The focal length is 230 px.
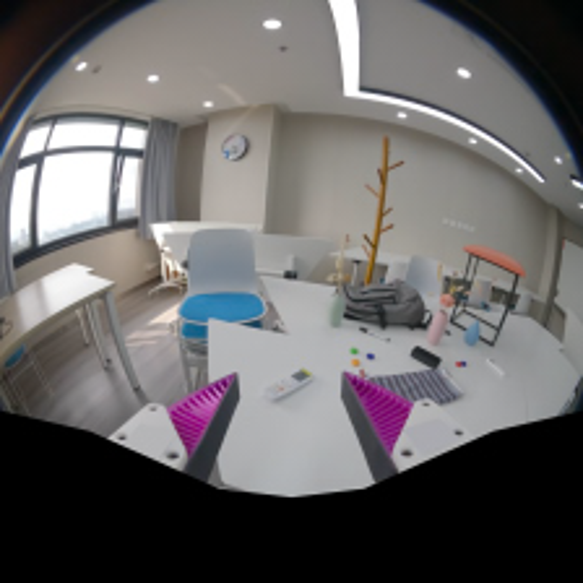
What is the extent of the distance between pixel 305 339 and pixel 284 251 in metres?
1.141

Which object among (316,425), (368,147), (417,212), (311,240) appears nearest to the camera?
(316,425)

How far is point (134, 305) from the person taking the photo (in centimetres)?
246.9

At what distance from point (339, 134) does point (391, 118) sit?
2.444 ft

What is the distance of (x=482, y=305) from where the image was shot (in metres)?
0.790

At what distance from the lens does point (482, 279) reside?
2098 mm

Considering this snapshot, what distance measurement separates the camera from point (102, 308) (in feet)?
7.328

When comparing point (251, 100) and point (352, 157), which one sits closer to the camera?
point (251, 100)

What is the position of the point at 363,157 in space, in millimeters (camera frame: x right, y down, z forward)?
(903, -1690, 2432)

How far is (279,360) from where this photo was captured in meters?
0.729

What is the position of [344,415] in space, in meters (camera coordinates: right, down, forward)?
(0.140, 0.328, 0.525)

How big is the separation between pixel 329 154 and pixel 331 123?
0.471 meters

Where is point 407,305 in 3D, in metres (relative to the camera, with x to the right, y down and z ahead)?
(0.544, 0.071, 0.977)

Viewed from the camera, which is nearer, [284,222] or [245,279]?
[245,279]

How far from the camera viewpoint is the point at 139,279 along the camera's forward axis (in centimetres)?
285.5

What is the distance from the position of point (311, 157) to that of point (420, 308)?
2438 millimetres

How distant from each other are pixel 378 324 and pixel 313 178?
2313 millimetres

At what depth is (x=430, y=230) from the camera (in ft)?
8.367

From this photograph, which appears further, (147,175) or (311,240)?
(147,175)

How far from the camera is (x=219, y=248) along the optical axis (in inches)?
50.86

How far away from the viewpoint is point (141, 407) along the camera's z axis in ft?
3.850

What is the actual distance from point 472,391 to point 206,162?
3.351 metres

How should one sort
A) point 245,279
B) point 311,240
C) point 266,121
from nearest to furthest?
point 245,279, point 311,240, point 266,121
